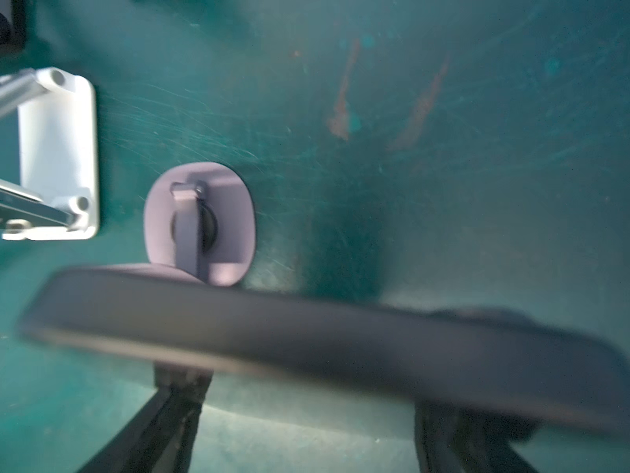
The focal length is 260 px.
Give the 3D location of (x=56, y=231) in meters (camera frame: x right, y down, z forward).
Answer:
(-0.183, -0.003, 0.172)

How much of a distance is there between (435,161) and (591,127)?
0.077 meters

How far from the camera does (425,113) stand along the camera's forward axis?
157 mm

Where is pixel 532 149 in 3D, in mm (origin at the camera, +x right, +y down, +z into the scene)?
(117, -44, 153)

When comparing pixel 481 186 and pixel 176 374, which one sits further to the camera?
pixel 481 186

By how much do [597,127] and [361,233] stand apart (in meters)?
0.130

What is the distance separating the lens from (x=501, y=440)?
6.7 centimetres

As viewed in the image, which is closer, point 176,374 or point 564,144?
point 176,374

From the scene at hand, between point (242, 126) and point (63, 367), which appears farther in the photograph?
point (63, 367)

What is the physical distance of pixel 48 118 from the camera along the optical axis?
0.177 m

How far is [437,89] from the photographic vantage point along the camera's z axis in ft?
0.511

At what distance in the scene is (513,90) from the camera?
152mm

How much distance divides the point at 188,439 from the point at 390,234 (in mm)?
130

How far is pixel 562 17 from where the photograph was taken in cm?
14.9

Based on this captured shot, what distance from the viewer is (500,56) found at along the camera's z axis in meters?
0.152

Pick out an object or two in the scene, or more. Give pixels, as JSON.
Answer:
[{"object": "dark phone", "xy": [326, 339]}]

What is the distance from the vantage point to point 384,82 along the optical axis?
0.158m
